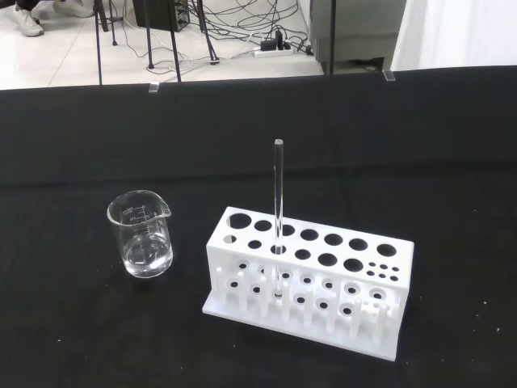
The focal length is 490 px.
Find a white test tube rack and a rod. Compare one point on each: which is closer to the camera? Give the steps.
White test tube rack: pixel (345, 278), depth ≈ 53.1 cm
Rod: pixel (279, 143), depth ≈ 43.9 cm
Compare the depths: 43.9 < 53.1
Answer: rod
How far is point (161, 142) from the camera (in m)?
0.888
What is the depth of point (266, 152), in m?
0.856
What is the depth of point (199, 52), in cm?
294.0
